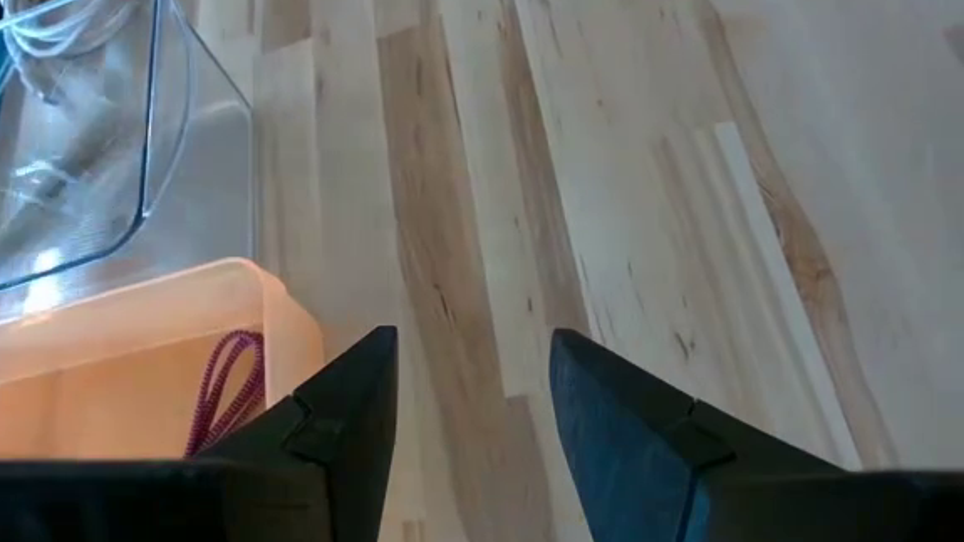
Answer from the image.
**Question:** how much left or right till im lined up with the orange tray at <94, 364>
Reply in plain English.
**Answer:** The TCP must translate sideways to align with the orange tray at <94, 364>, by 21.4 cm left.

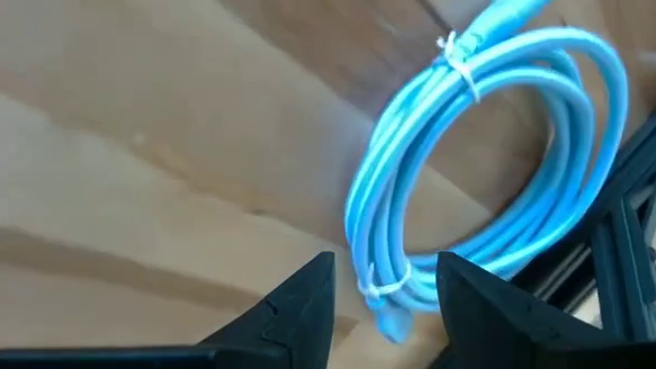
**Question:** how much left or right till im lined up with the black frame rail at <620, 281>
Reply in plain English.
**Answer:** The TCP must translate sideways to align with the black frame rail at <620, 281>, by 14.7 cm right.

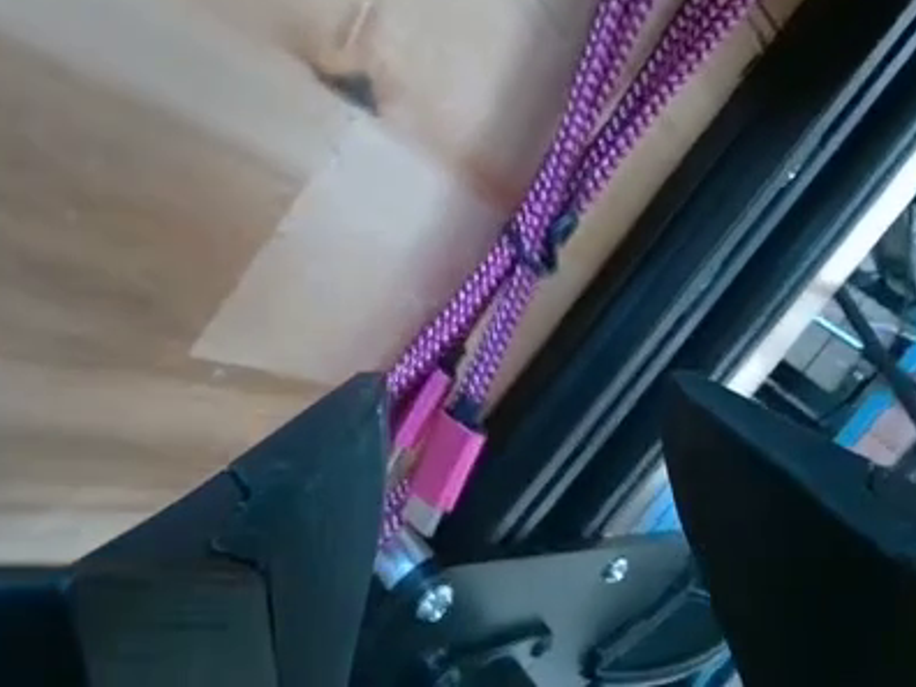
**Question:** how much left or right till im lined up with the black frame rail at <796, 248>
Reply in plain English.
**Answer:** The TCP must translate sideways to align with the black frame rail at <796, 248>, by 8.2 cm right.

